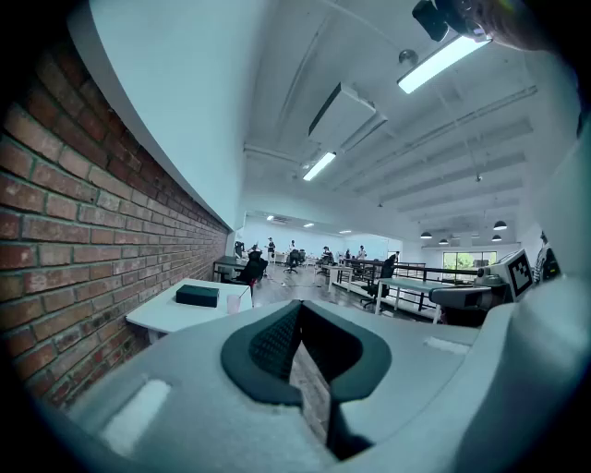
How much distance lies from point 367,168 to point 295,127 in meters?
2.134

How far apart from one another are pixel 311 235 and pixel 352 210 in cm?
165.7

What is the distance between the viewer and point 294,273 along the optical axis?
16.258 ft

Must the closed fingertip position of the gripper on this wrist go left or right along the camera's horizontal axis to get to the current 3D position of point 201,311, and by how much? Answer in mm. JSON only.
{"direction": "left", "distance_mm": 512}

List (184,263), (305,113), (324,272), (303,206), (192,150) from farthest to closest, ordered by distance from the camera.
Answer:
1. (324,272)
2. (303,206)
3. (305,113)
4. (184,263)
5. (192,150)

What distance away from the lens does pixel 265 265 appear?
6.923ft

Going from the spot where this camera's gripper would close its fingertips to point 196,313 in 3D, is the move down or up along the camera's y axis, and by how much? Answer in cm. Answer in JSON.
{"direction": "down", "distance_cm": 35.3}

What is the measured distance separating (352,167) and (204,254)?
12.242ft

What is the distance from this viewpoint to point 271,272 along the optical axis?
4851 mm

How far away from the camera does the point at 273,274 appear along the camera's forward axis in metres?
4.820

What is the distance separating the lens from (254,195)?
3.707 meters

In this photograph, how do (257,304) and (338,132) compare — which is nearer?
(338,132)

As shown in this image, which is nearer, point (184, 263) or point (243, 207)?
point (184, 263)

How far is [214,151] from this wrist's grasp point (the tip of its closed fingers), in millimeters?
1260

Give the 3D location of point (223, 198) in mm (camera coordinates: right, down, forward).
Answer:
(-925, -442, 1584)

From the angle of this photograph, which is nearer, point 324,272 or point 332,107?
point 332,107

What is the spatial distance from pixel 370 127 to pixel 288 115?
1288mm

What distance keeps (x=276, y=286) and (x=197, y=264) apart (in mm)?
2790

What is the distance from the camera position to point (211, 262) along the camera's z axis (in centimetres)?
196.0

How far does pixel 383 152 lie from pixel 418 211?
352.7cm

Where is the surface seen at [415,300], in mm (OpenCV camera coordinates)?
(2836, 1622, 2580)

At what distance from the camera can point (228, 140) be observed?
1.187 meters

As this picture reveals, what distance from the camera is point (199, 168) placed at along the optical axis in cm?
74.7

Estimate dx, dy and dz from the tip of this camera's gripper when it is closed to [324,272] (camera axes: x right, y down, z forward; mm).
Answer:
(998, 1376, 4916)

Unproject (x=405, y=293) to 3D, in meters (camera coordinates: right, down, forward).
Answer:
(2.893, 1.597, 3.007)

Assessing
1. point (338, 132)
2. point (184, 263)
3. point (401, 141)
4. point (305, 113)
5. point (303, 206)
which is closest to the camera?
point (184, 263)

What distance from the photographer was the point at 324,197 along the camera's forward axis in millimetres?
4311
